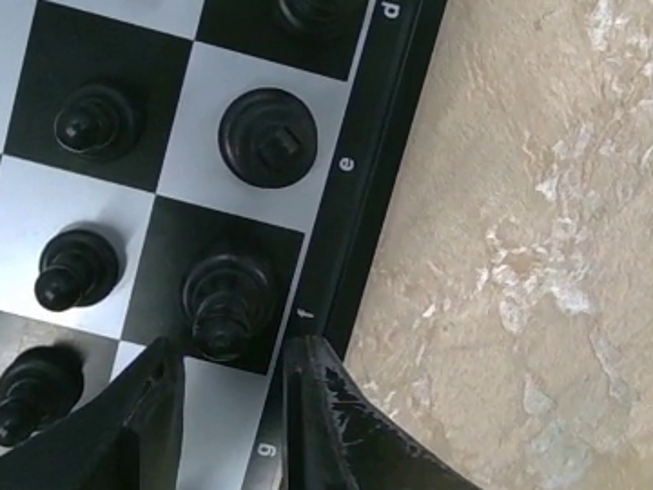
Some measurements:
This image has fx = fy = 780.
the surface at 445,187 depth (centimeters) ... 17.9
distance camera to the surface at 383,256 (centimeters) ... 18.0
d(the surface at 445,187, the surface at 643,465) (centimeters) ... 8.5
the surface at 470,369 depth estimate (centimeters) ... 18.7
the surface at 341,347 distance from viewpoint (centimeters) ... 16.6
